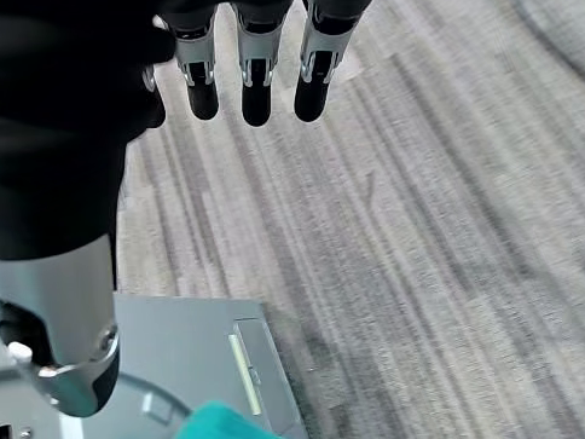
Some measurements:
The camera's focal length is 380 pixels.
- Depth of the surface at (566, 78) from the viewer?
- 51.7 cm
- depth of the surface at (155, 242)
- 67.5 cm
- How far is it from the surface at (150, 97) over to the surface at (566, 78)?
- 58.8 cm
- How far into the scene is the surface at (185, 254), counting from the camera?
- 64.5 cm
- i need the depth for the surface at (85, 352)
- 9.2 cm
